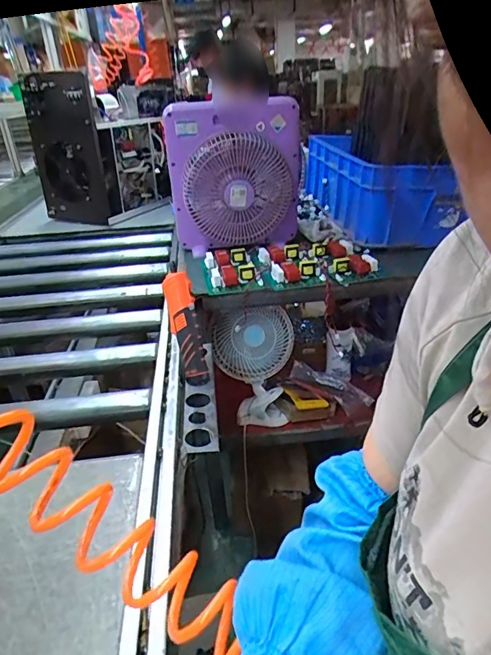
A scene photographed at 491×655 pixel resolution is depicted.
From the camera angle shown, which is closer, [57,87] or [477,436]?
[477,436]

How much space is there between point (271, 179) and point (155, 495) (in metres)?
0.80

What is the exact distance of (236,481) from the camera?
129.7 centimetres

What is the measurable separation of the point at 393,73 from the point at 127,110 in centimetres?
93.2

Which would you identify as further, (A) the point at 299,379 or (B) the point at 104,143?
(B) the point at 104,143

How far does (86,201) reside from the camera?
1.47 meters

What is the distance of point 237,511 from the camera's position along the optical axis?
1.30m

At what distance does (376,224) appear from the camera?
1064 mm

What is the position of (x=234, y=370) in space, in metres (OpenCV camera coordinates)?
(-0.027, 0.106, 1.116)

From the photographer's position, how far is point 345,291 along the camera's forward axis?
3.206 ft

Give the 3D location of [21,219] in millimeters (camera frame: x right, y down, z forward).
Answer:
(-787, -381, 1594)

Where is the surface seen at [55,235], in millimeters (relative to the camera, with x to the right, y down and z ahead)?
(-603, -292, 1435)

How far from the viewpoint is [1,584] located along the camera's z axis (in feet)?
1.45

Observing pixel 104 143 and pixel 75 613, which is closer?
pixel 75 613

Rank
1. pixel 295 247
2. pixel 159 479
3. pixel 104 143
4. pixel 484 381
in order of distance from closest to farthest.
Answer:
pixel 484 381, pixel 159 479, pixel 295 247, pixel 104 143

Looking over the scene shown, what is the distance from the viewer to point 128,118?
1547 mm

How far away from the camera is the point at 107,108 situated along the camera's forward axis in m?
1.51

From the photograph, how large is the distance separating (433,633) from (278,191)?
1.00 metres

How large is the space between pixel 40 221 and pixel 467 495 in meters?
1.60

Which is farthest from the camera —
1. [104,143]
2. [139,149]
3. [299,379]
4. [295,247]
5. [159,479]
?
[139,149]

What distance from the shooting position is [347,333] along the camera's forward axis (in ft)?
4.24

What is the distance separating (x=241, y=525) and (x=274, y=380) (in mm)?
438

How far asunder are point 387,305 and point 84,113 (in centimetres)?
112.5
